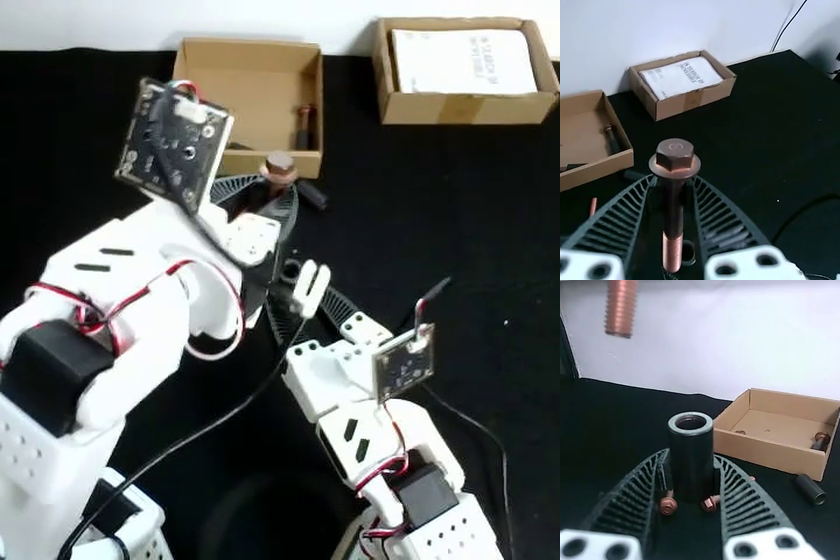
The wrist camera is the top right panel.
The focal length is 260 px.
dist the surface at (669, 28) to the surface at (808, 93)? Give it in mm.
Just about 371 mm.

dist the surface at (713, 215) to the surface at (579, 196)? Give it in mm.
Just about 354 mm.

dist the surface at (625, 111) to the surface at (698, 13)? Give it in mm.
Just about 244 mm.

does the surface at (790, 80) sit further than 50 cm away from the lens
Yes.

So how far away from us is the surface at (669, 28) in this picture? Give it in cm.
Depth: 51.5 cm.

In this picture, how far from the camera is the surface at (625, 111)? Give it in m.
Roughly 0.531 m.

